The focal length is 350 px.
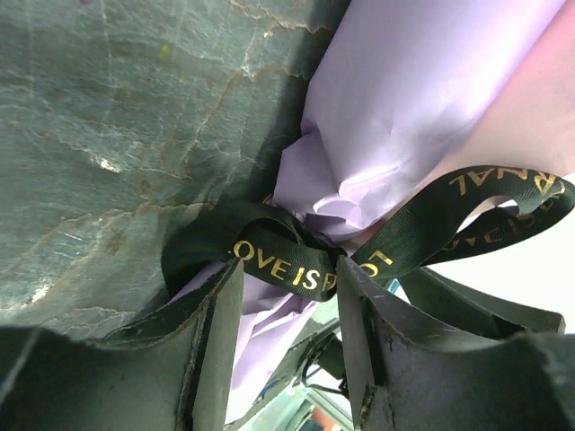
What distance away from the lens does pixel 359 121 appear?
132 mm

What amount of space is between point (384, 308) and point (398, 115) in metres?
0.07

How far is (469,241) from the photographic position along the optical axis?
154mm

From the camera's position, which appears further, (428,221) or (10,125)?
(428,221)

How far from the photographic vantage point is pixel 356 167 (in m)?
0.14

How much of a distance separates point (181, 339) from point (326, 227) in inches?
4.34

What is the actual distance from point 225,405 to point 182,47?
0.379 ft

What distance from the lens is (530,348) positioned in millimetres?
33

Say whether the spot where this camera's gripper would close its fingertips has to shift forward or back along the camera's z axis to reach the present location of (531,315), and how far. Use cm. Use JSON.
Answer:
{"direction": "forward", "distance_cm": 9.2}

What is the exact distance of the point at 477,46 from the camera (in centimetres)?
11.5

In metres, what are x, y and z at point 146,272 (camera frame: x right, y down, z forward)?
(-0.064, 0.024, 0.154)

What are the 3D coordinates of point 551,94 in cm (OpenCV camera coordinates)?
(8.8, -4.2, 11.9)

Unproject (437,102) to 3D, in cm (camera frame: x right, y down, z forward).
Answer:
(5.0, -4.0, 12.2)

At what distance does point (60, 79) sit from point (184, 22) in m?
0.04

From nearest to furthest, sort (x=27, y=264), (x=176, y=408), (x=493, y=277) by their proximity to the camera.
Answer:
(x=176, y=408) → (x=27, y=264) → (x=493, y=277)

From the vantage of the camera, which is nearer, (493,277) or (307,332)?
(307,332)

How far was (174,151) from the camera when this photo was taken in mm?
131

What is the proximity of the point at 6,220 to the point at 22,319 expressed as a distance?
4.0 cm

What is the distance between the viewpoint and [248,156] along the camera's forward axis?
0.561 feet

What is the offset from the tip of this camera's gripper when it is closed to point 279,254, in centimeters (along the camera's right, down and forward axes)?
(-0.4, -0.2, 0.8)

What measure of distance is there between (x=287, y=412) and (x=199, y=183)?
75.0 cm

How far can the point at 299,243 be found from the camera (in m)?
0.16

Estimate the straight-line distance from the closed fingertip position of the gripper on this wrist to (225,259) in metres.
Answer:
0.03

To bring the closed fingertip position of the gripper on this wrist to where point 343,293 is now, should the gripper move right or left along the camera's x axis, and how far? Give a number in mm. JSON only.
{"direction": "right", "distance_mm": 20}

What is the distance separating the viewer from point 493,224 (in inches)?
5.85

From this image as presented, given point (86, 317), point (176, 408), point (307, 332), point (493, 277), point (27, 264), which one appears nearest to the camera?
point (176, 408)

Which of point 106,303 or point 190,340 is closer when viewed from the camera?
point 190,340
